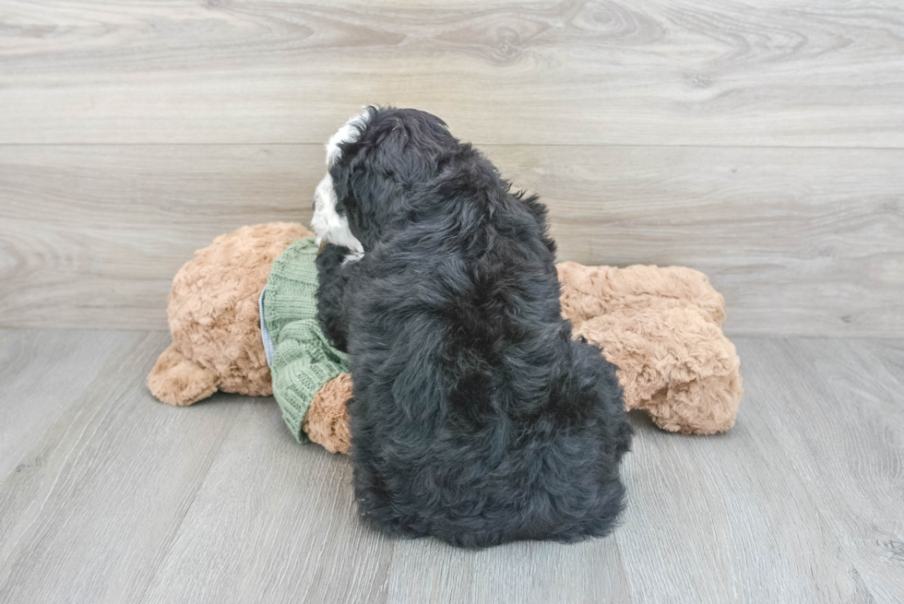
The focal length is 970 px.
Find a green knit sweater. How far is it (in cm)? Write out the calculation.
Position in the image: (297, 335)
Opposite edges: (293, 242), (303, 442)
Size in pixels = √((303 − 293)² + (442 − 242)²) = 200 px
Actual size ≈ 14.1 cm
Distance from the camera = focal length × actual size ÷ size in pixels = 970 × 14.1 ÷ 200 = 68.4 cm
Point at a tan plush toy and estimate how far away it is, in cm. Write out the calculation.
Position in the image: (595, 305)
Opposite edges: (171, 324), (733, 347)
Size in pixels = √((733 − 171)² + (347 − 324)²) = 562 px
Actual size ≈ 42.0 cm
Distance from the camera = focal length × actual size ÷ size in pixels = 970 × 42.0 ÷ 562 = 72.5 cm
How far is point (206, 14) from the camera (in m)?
0.748
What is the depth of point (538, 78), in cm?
75.3
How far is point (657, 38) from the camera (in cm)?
74.2
